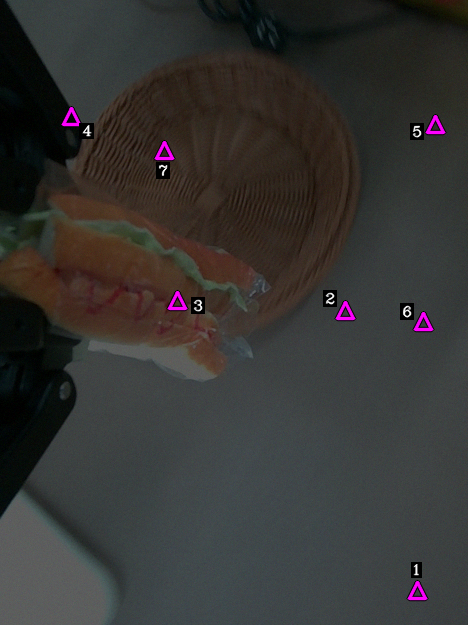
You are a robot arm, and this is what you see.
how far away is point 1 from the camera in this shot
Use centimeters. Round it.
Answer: 33 cm.
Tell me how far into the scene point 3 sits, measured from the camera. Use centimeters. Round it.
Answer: 13 cm.
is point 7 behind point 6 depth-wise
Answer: Yes.
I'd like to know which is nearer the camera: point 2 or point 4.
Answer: Point 4.
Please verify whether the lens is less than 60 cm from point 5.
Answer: Yes.
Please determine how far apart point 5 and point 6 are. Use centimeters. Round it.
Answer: 20 cm.
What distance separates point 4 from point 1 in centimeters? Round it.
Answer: 42 cm.
